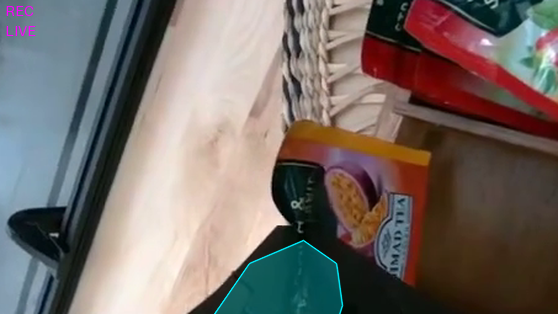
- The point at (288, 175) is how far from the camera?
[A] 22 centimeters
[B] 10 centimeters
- [B]
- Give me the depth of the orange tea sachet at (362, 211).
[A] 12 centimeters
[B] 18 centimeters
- [A]
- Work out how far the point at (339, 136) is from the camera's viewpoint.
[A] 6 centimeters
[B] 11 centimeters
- [B]
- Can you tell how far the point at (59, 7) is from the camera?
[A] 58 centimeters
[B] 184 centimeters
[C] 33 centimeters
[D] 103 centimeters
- [B]
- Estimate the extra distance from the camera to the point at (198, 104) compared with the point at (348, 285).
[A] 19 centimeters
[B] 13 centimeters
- [A]
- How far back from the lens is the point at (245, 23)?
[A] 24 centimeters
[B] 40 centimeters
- [A]
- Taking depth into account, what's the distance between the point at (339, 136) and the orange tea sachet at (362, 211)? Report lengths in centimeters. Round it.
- 2 centimeters
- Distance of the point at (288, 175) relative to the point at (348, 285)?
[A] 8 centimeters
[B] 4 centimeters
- [B]
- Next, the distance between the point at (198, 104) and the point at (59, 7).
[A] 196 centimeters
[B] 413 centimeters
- [A]
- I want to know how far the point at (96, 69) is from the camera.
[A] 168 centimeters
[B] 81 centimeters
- [A]
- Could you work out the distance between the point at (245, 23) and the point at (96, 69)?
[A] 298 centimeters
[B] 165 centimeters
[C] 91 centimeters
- [B]
